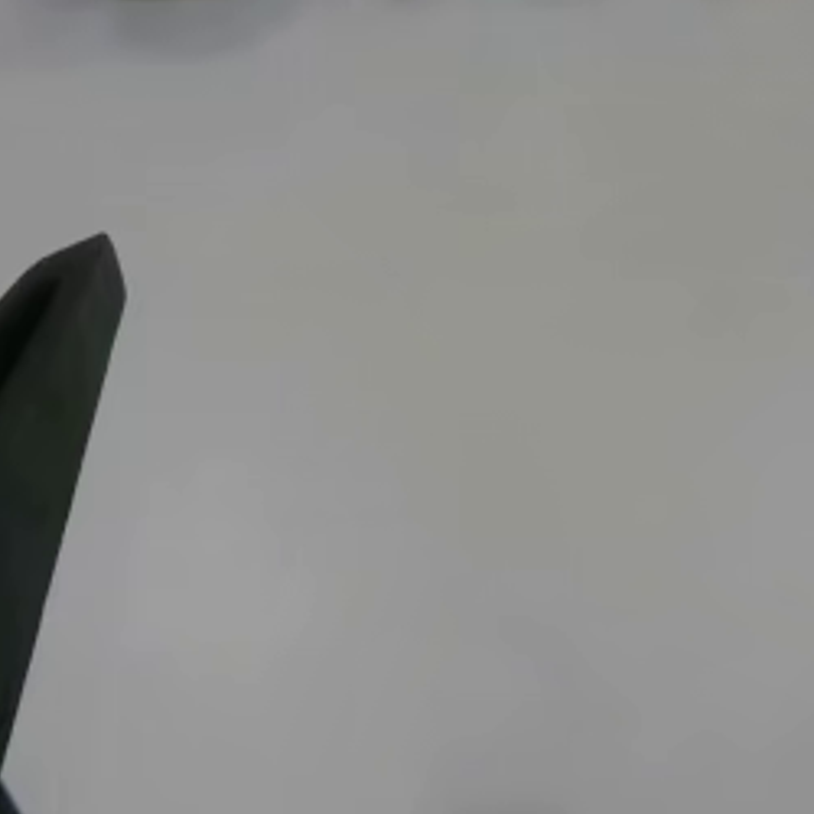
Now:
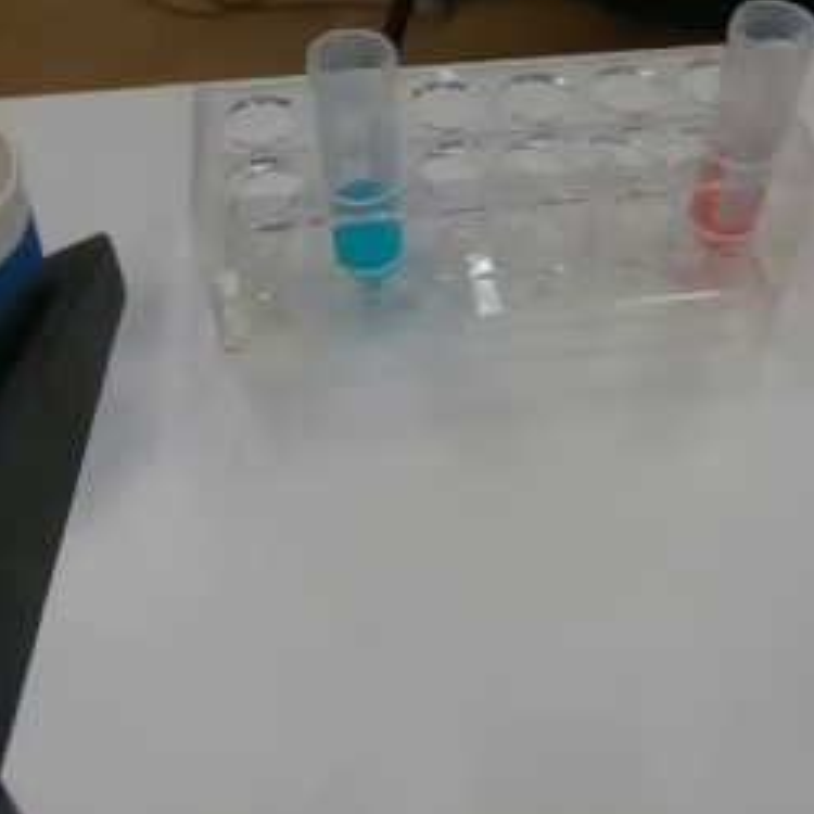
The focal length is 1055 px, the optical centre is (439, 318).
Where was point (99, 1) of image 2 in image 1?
hidden
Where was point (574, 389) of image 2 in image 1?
out of view
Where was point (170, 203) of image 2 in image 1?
out of view
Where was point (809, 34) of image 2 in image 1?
out of view
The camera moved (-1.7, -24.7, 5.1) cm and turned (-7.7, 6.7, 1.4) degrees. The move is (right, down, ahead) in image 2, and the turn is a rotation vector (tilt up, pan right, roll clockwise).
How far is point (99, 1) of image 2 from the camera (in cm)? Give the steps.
Match in image 1: hidden, so can't triangulate
Depth by eye ≈ 181.3 cm
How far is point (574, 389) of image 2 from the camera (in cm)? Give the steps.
Match in image 1: out of view, so can't triangulate
Depth by eye ≈ 41.3 cm
